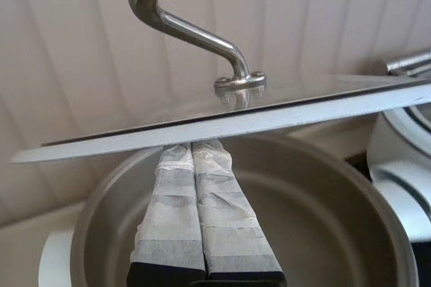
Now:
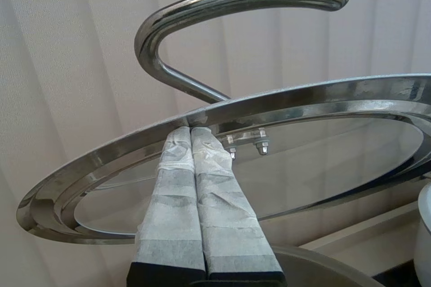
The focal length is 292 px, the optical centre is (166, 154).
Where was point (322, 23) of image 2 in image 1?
out of view
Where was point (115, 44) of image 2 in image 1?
out of view
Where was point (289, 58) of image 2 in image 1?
out of view
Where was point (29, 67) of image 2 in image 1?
out of view
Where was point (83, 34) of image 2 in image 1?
out of view
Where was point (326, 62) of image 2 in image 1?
out of view
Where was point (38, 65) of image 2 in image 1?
out of view
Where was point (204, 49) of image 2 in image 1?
out of view
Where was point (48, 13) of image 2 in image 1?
out of view
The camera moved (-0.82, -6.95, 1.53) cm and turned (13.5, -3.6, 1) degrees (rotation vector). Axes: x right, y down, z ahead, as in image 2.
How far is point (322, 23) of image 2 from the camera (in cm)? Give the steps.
In image 1: out of view, so can't triangulate
Depth: about 35.8 cm
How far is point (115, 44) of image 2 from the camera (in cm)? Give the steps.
In image 1: out of view, so can't triangulate
Depth: about 30.1 cm
